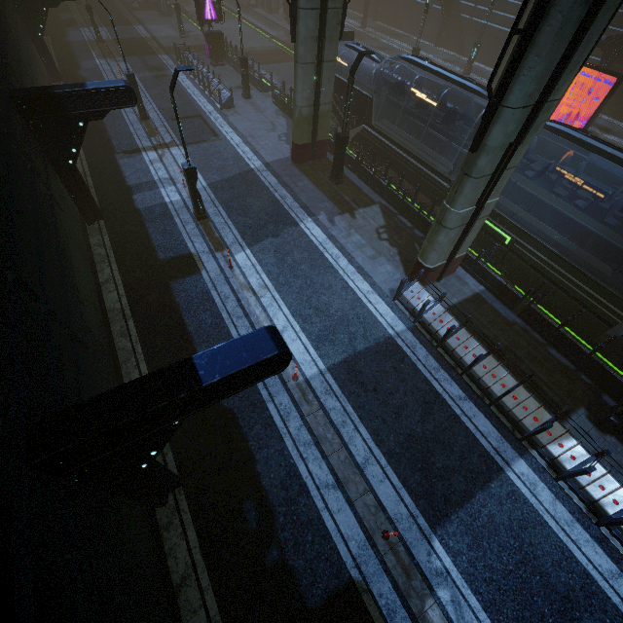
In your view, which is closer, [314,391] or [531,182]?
[314,391]

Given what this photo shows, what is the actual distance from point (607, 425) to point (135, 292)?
16180 millimetres

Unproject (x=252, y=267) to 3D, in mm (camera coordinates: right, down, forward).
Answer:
(-2430, -1827, 12852)

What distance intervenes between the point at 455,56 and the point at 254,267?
38477 mm

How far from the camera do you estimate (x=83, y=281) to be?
405 inches

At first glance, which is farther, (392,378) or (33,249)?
(392,378)

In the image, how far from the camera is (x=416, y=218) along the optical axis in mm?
15016

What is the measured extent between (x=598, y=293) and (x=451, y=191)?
652 cm

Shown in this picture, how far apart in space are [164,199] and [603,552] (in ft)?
65.4

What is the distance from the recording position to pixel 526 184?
11.8m

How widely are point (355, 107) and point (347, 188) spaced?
5.21m

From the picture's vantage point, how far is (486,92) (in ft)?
41.7

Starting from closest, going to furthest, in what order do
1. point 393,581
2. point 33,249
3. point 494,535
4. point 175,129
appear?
1. point 33,249
2. point 393,581
3. point 494,535
4. point 175,129

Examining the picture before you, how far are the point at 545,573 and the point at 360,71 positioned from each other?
24.0 metres

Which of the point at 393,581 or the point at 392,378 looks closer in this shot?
the point at 393,581

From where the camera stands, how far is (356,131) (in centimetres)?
1836

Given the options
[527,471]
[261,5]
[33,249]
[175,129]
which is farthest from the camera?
[261,5]

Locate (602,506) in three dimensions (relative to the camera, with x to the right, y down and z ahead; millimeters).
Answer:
(7565, 5081, 8109)

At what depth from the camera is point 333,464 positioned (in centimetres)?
853

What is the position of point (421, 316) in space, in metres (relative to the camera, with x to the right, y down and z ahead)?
(4.02, 0.20, 11.44)

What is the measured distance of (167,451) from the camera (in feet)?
27.8

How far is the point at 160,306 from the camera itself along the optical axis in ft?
37.2

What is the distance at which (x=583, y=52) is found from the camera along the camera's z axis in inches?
289
